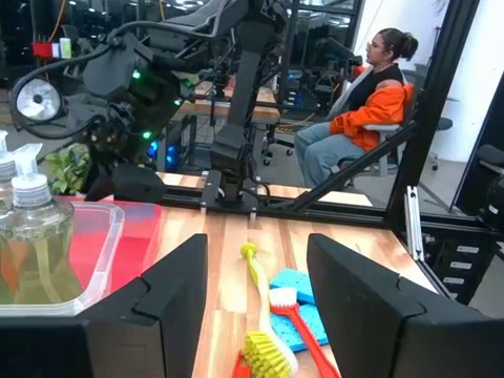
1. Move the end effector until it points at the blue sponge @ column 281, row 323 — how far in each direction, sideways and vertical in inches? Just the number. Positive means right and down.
2.2, 9.7
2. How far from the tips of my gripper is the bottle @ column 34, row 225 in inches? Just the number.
8.5
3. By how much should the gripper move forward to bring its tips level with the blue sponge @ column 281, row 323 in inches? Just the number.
9.8
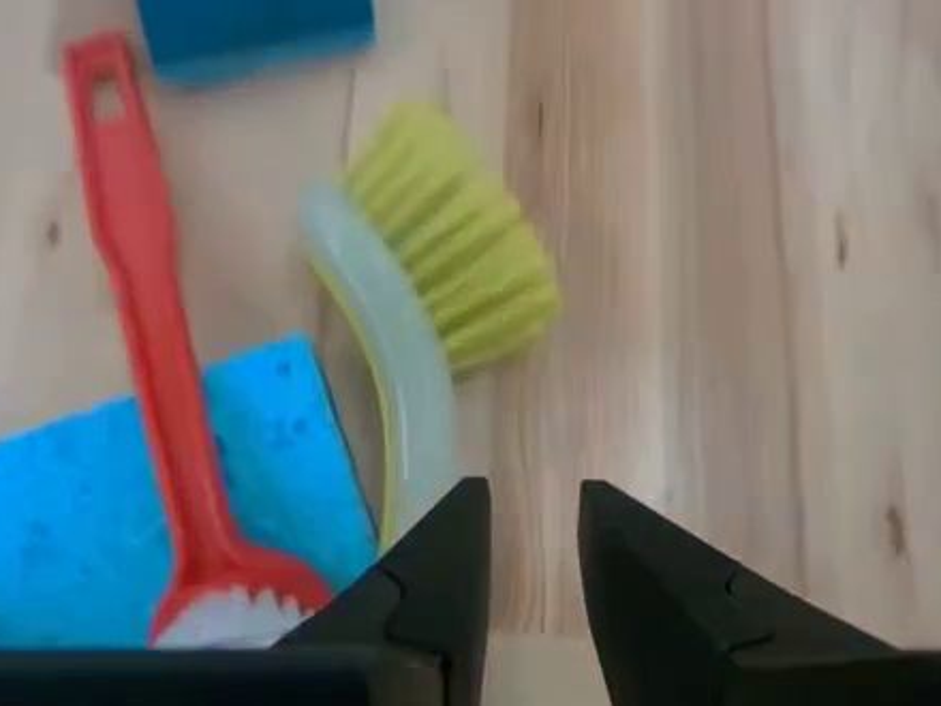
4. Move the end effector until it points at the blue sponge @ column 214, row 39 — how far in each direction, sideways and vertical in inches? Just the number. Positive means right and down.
-3.1, -3.1
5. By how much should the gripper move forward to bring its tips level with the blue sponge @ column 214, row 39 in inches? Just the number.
4.5
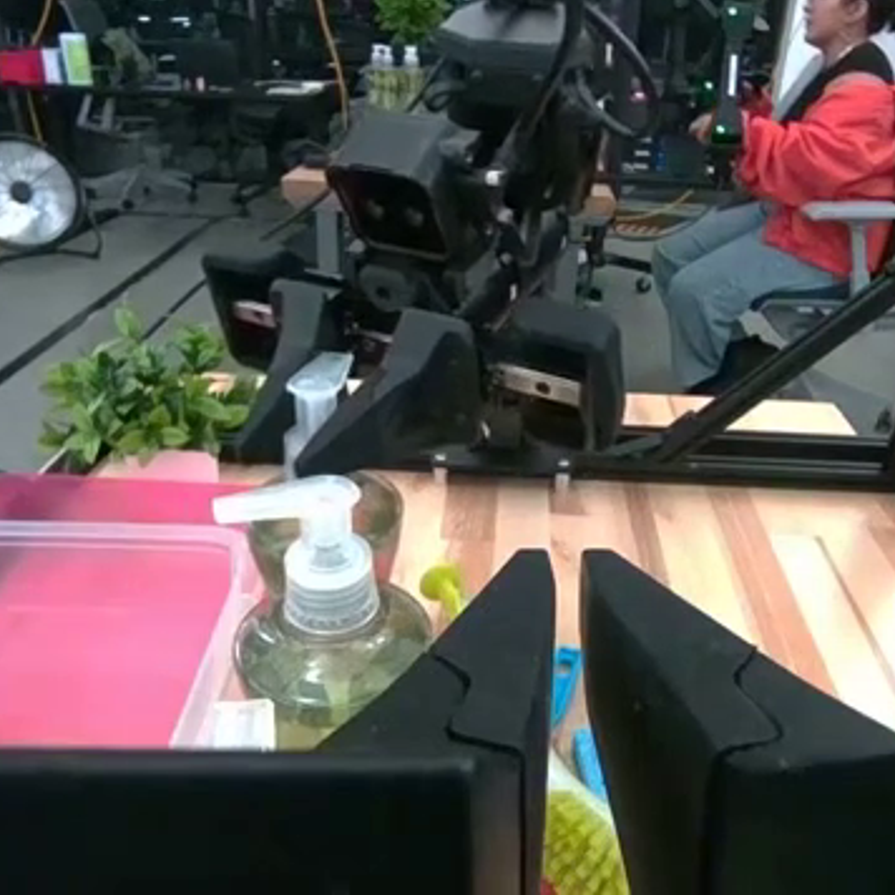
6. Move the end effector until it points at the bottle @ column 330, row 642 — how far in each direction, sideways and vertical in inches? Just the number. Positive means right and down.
-2.3, 2.9
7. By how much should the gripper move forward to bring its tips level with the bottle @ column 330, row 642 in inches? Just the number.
4.0
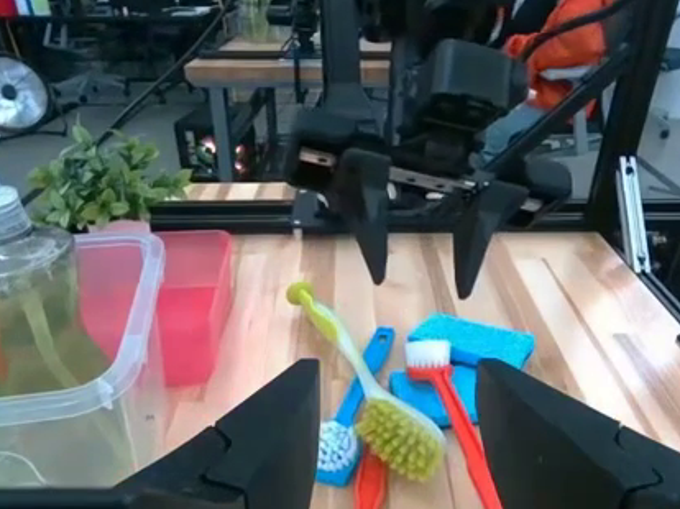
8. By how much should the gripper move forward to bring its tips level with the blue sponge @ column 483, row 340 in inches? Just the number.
12.6
